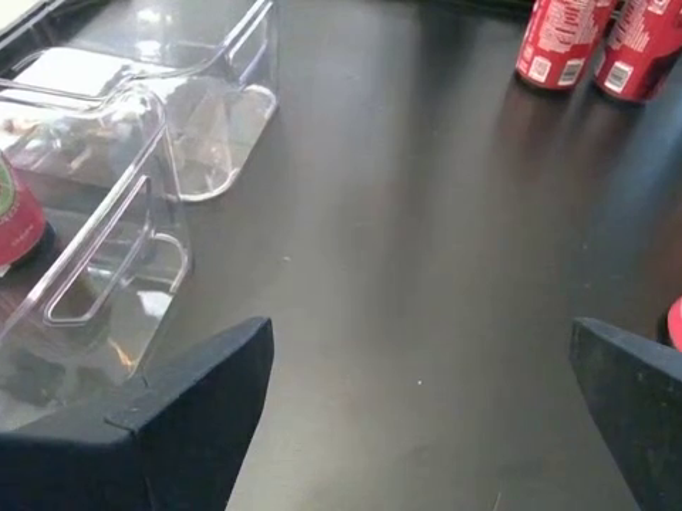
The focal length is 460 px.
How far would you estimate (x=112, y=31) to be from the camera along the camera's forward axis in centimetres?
47.7

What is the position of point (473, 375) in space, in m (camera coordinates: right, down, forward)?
(0.076, 0.069, 0.255)

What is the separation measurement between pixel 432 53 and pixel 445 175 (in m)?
0.178

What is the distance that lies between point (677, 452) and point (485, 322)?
0.211m

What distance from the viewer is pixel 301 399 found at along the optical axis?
0.813ft

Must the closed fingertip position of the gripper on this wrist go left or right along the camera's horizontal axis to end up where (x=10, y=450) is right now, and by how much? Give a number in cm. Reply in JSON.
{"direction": "left", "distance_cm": 5.2}

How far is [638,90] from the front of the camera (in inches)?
15.66

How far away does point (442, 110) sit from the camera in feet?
1.323

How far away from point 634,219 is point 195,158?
0.322m

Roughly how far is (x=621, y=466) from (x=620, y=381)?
17 millimetres

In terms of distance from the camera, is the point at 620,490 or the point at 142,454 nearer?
the point at 142,454

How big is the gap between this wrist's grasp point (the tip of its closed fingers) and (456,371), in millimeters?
162

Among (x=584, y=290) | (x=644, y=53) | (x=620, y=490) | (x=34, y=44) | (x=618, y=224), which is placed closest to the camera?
(x=620, y=490)

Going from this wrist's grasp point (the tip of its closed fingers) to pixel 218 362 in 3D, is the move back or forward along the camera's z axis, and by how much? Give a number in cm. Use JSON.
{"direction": "back", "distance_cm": 2.4}

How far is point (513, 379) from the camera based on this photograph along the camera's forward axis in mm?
253

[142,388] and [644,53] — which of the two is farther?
[644,53]

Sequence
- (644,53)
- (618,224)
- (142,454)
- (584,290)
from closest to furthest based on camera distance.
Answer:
(142,454)
(584,290)
(618,224)
(644,53)

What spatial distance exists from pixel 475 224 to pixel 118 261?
22.4 cm

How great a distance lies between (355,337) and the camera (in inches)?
10.63

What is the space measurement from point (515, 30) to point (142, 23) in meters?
0.391

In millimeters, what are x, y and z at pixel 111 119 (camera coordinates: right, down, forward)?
(-124, -74, 264)

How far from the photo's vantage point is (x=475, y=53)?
462mm

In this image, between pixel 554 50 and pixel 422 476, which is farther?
pixel 554 50

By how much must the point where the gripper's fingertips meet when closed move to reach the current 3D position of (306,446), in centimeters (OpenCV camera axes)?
(-3.8, 7.6, 12.6)

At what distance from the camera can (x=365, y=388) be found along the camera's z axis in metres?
0.251

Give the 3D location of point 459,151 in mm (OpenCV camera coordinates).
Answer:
(98, -85, 371)

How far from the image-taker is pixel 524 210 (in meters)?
0.332
